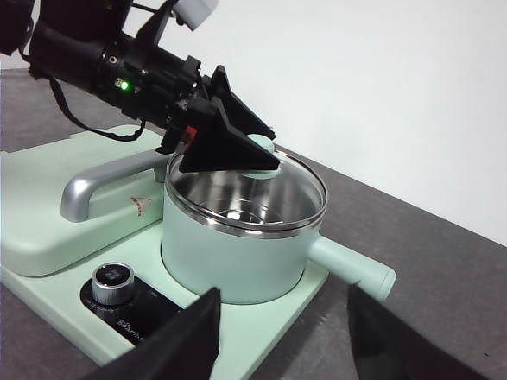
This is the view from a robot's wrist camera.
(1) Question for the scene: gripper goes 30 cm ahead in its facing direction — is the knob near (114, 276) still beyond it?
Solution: nope
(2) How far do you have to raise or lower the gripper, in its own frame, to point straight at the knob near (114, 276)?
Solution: You'd move 10.2 cm down.
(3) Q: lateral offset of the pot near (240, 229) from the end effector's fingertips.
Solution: Best guess: 3.5 cm to the left.
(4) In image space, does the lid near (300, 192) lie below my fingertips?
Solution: Nope.
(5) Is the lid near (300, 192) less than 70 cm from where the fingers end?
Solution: yep
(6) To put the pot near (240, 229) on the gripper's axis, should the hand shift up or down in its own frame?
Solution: The gripper should go down.
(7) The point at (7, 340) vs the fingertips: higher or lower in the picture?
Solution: In the picture, the point at (7, 340) appears lower than the fingertips.
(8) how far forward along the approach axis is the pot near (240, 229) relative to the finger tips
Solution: 18.4 cm or so.
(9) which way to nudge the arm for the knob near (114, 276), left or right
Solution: I'm going with left.
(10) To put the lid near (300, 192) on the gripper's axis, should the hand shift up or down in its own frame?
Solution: Move down.
